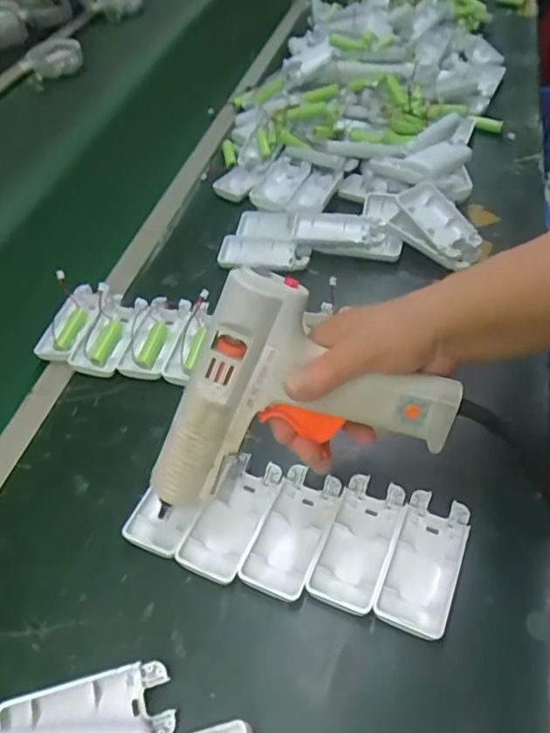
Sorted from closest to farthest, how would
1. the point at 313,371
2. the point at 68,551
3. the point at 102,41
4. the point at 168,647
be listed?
the point at 313,371, the point at 168,647, the point at 68,551, the point at 102,41

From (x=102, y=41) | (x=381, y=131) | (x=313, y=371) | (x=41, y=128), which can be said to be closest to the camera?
(x=313, y=371)

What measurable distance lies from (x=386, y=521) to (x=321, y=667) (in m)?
0.109

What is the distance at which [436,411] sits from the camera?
0.363 meters

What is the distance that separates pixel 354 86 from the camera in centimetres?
78.7

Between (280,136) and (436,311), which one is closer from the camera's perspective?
(436,311)

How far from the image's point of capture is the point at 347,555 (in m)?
0.407

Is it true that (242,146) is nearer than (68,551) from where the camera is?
No

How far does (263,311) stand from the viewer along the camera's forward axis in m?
0.346

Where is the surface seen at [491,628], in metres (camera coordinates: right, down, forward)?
(0.140, 0.169, 0.377)

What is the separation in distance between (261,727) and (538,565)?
21.2 cm

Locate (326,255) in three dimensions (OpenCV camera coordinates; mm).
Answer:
(55, -119, 625)

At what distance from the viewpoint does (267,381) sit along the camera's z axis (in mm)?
366

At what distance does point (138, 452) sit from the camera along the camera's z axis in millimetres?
486

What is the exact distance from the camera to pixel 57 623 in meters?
0.397

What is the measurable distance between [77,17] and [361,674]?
55.91 inches

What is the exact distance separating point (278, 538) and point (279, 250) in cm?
33.3

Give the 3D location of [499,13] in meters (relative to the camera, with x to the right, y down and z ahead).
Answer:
(0.420, -0.659, 1.091)

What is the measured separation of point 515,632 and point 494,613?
0.016 meters

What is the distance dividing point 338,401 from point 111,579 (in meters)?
0.206

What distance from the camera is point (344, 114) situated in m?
0.761

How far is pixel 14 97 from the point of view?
40.29 inches
